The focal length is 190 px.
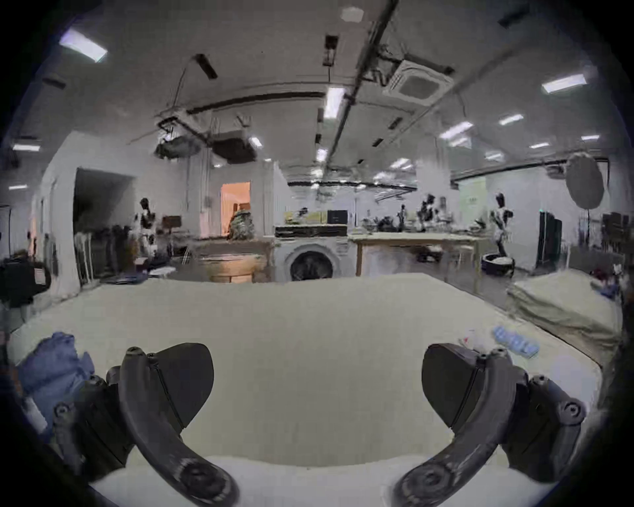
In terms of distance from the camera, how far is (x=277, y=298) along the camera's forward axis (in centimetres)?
75.3

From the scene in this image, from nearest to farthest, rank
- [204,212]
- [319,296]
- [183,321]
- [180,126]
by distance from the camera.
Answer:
1. [183,321]
2. [319,296]
3. [180,126]
4. [204,212]

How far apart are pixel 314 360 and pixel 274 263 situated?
45.73 inches

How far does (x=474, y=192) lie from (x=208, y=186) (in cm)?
818.3

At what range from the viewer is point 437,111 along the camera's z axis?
4.709m

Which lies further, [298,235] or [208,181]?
[208,181]

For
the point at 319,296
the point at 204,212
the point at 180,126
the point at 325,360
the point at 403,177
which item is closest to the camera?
the point at 325,360

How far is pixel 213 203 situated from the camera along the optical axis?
5972mm

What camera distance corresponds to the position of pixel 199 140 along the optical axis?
15.520 ft

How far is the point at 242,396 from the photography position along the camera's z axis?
267 mm

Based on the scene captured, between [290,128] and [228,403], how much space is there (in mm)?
8967

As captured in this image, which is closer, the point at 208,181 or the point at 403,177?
the point at 208,181

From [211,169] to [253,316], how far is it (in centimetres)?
702.8

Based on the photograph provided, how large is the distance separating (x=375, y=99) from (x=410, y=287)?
6869mm

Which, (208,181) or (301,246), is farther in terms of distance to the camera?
(208,181)

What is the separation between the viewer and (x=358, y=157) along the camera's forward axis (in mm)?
8400

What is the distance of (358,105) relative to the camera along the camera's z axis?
531.7 centimetres

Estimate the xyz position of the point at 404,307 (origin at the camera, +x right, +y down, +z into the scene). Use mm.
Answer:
(321, 198, 623)

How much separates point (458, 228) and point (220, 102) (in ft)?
21.680

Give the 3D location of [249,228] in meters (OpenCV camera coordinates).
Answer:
(-0.617, -0.231, 1.645)

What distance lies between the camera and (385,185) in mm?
8218

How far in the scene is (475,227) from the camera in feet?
11.449

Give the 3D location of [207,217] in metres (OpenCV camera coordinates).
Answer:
(-3.793, -1.252, 5.735)
